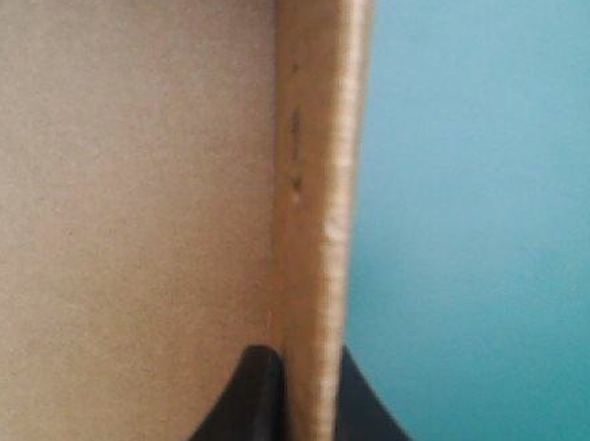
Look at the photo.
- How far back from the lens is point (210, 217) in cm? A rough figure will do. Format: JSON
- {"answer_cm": 17}
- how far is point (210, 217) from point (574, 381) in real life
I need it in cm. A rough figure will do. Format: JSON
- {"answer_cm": 13}
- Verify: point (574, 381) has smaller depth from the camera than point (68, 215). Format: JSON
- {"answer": false}
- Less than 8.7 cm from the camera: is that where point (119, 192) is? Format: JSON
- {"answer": false}
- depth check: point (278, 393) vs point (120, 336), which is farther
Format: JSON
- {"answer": "point (120, 336)"}
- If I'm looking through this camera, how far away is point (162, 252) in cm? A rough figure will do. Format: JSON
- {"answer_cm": 17}
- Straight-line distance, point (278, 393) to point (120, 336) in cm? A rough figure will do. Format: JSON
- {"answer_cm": 8}
